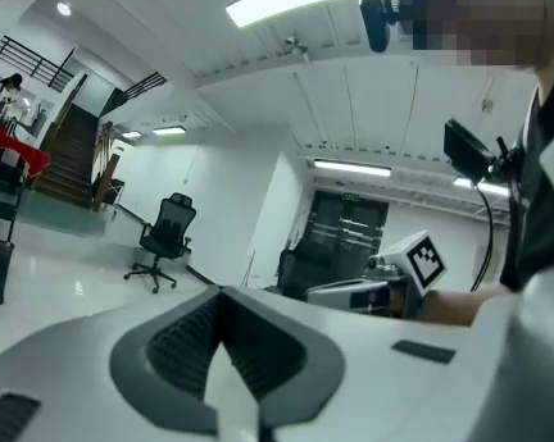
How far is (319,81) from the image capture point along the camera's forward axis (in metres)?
1.957

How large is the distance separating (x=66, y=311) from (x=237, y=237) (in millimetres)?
2316

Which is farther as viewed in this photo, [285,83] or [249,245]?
[249,245]

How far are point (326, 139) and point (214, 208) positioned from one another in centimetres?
224.4

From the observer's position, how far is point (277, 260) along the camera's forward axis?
3968 mm

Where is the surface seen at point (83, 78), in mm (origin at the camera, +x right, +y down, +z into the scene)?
(-6806, -5242, 3639)

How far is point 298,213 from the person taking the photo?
4740 mm

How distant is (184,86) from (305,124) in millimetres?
1957

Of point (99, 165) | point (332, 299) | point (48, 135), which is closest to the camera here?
point (332, 299)

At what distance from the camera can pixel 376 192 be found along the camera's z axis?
4.600 m

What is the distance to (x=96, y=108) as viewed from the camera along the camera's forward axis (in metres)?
5.022

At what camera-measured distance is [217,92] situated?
2.481 meters

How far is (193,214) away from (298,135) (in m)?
2.254

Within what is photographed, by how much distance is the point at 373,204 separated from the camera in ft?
16.157

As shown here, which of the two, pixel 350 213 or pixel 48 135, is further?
pixel 350 213

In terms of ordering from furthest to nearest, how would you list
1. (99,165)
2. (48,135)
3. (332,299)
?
(99,165)
(48,135)
(332,299)

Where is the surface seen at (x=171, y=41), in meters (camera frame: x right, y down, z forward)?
(-1.141, -2.177, 1.505)

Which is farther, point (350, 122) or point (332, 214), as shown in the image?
point (332, 214)

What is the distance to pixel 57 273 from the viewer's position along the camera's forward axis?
105.8 centimetres

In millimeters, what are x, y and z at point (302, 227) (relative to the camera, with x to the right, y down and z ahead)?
(649, 169, 5182)

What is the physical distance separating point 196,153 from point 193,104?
3.513 ft

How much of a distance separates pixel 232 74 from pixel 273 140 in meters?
1.329

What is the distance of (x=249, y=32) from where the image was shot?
1406 mm
